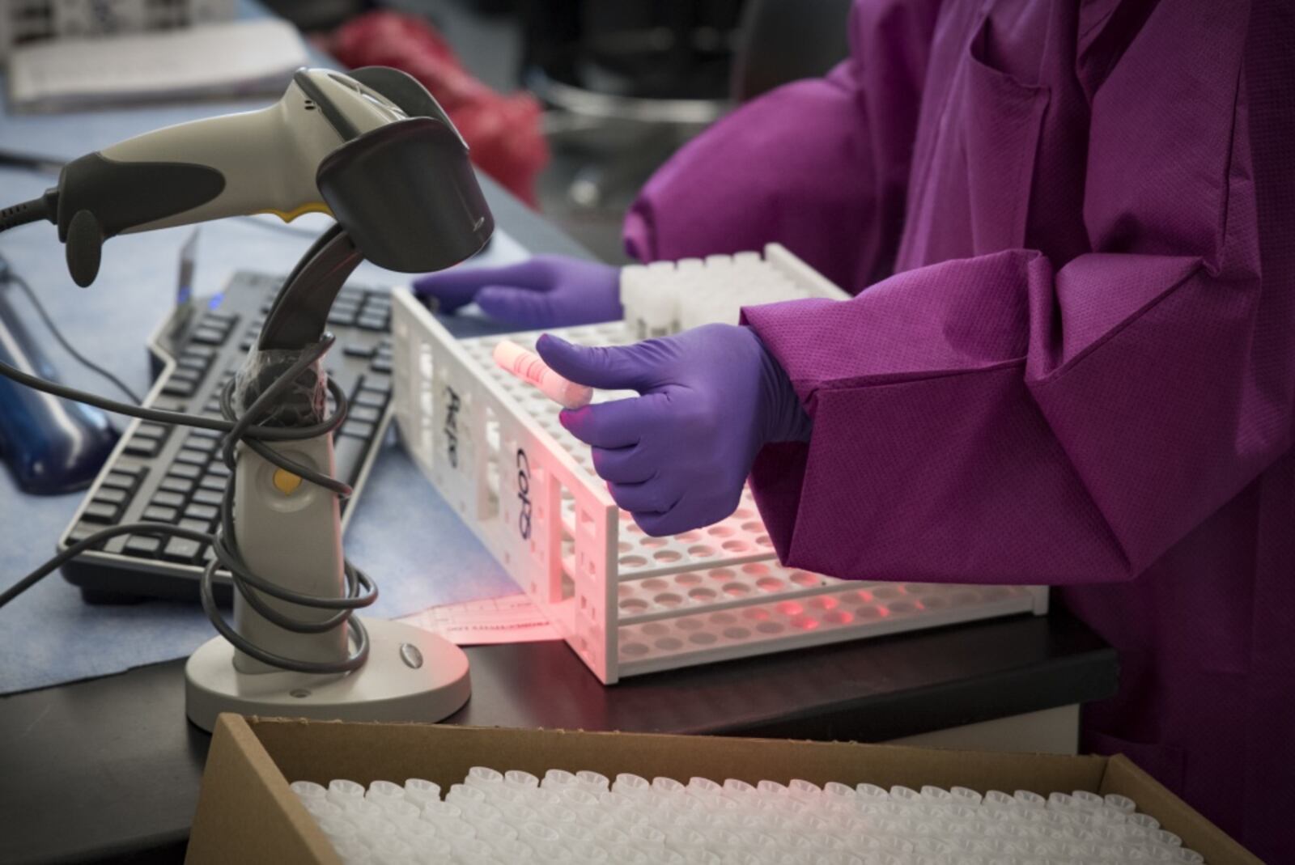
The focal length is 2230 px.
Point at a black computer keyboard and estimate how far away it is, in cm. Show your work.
Location: (193, 453)
Opposite edges: (74, 583), (364, 288)
Size in the image = sqrt((364 - 74)^2 + (583 - 288)^2) = 414 px
Actual size: about 21.5 cm
Depth = focal length * actual size / size in the image = 2230 * 21.5 / 414 = 115.8 cm
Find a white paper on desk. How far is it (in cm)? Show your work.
Location: (157, 65)
Opposite edges: (10, 81), (304, 49)
Size in the image = sqrt((304 - 10)^2 + (81 - 49)^2) = 296 px
Actual size: about 24.5 cm
Depth = focal length * actual size / size in the image = 2230 * 24.5 / 296 = 184.6 cm
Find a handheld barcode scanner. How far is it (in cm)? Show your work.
Location: (290, 175)
Opposite edges: (45, 198), (469, 167)
Size in the image = sqrt((469 - 45)^2 + (198 - 167)^2) = 425 px
Actual size: about 17.2 cm
Depth = focal length * actual size / size in the image = 2230 * 17.2 / 425 = 90.2 cm
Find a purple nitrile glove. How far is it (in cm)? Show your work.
Location: (680, 420)
Opposite edges: (561, 414), (809, 427)
Size in the image = sqrt((809 - 561)^2 + (427 - 414)^2) = 248 px
Actual size: about 10.9 cm
Depth = focal length * actual size / size in the image = 2230 * 10.9 / 248 = 98.0 cm
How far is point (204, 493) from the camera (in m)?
1.106
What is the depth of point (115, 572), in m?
1.051
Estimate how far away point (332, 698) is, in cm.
96.0
